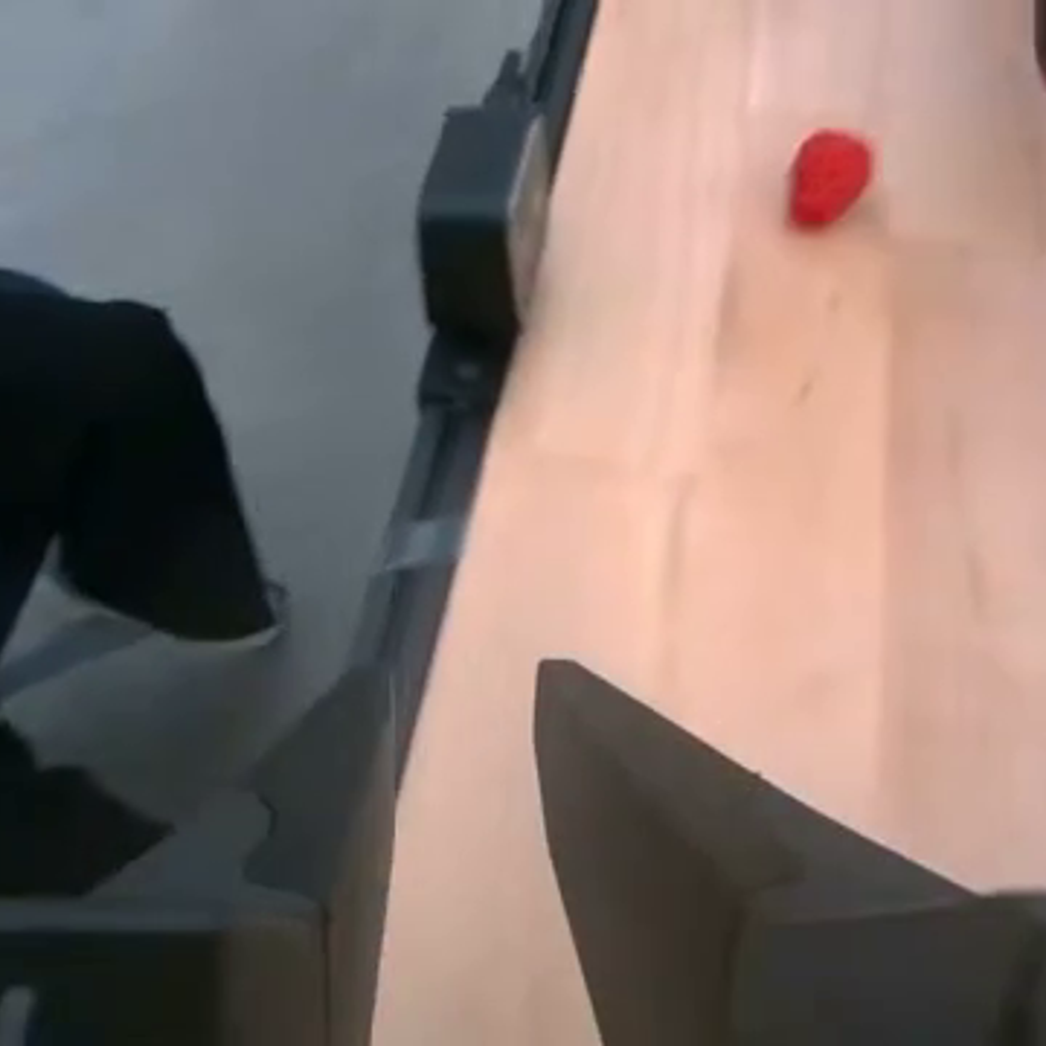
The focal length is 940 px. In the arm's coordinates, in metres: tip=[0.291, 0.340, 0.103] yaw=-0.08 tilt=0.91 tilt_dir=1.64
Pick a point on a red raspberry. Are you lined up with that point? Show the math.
Red raspberry: at (832, 175)
Spot straight below the gripper: (528, 874)
Offset right in the image ≈ 0.104 m
Offset up in the image ≈ 0.193 m
Image right, in the arm's axes = (cos(yaw), sin(yaw)) = (cos(-0.08), sin(-0.08)) = (0.997, -0.080)
Image up, in the arm's axes = (-sin(yaw), cos(yaw)) = (0.080, 0.997)
Move = offset right × image right + offset up × image up = 0.104 × (0.997, -0.080) + 0.193 × (0.080, 0.997) = (0.119, 0.184) m
Target = tip + move = (0.291, 0.340) + (0.119, 0.184) = (0.410, 0.524) m
Distance to move = √(0.119² + 0.184²) = 0.219 m
Lined up (within 0.02 m)? 0.219 ≥ 0.02, so no
